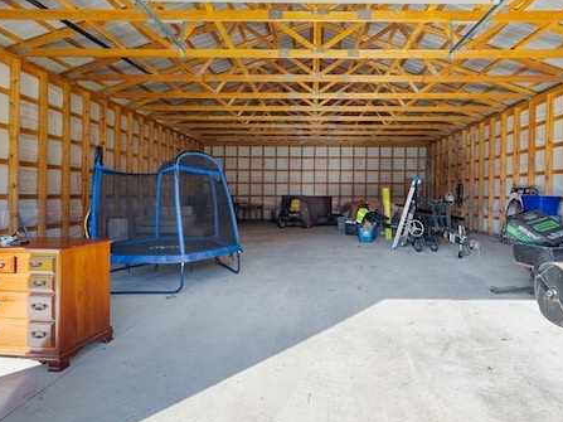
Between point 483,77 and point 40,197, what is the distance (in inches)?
353

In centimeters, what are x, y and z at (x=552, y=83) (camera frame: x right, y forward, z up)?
(616, 737, 289)

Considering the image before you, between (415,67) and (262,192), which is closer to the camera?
(415,67)

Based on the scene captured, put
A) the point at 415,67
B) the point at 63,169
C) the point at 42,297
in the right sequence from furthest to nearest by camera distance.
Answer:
1. the point at 415,67
2. the point at 63,169
3. the point at 42,297

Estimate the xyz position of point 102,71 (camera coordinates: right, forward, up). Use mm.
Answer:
(-3857, 7812, 3050)

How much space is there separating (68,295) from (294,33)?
18.4 feet

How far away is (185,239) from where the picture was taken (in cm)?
619

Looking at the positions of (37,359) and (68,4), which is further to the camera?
(68,4)

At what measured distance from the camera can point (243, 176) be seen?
1640 cm

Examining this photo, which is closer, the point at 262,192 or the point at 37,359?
the point at 37,359

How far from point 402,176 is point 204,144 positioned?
9348mm

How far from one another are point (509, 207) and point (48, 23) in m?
10.2

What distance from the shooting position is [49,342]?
2622 millimetres

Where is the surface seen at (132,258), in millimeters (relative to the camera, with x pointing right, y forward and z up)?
(-1913, 4707, -618)

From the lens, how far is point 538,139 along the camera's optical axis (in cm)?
805

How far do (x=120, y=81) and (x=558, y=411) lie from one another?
8481mm

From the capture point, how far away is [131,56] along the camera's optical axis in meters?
5.93

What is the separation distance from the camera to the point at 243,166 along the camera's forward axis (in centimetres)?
1640

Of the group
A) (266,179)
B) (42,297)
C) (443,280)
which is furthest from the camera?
(266,179)

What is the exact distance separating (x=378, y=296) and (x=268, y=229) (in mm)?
8393

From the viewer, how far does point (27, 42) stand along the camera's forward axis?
5792 millimetres

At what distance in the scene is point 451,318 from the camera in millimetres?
3490

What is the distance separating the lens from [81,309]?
283cm
